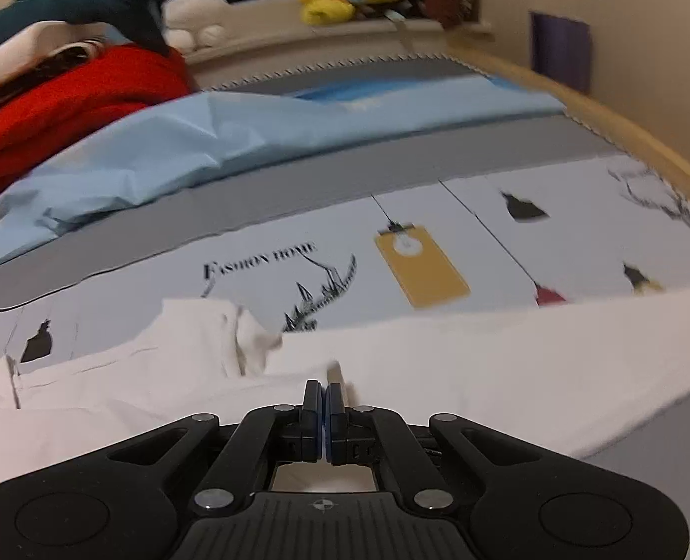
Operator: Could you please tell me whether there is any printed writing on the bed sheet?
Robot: Yes, there is printed writing on the bed sheet.
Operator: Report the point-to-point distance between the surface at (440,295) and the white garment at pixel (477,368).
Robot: 81 mm.
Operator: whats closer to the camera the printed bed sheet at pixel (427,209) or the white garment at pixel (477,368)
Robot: The white garment.
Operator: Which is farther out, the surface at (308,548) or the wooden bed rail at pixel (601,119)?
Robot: The wooden bed rail at pixel (601,119).
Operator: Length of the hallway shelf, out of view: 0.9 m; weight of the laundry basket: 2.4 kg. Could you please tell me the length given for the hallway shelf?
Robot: The length given for the hallway shelf is 0.9 m.
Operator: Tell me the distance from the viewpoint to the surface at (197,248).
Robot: 418 mm.
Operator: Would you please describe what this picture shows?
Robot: A black two-jaw gripper is held over a bed with a grey and white printed sheet, with white fabric spread out in front of it, a light blue cloth further back, and a red fabric item in a pile at the upper left.
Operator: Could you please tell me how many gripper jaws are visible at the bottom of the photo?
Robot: Two jaws
